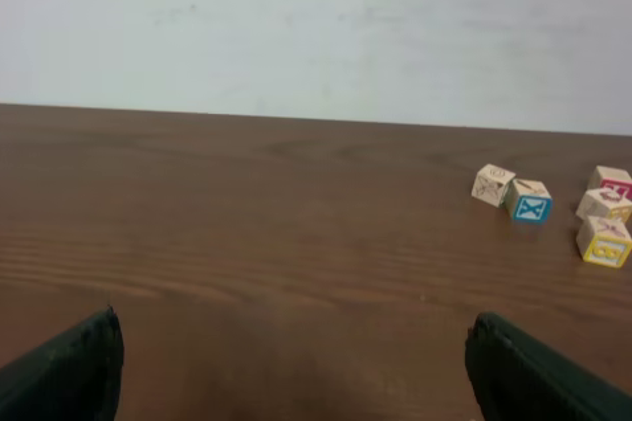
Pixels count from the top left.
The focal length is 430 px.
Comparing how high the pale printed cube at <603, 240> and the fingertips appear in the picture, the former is higher.
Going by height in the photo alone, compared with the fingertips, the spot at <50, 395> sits lower.
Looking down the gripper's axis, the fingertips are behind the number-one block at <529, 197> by 11.3 in.
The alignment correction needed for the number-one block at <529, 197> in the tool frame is 8.7 in to the right and 4.6 in down.
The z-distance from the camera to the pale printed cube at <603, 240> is 13.9 in.
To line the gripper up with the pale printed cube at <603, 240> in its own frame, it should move 10.1 in to the right and 5.0 in down.
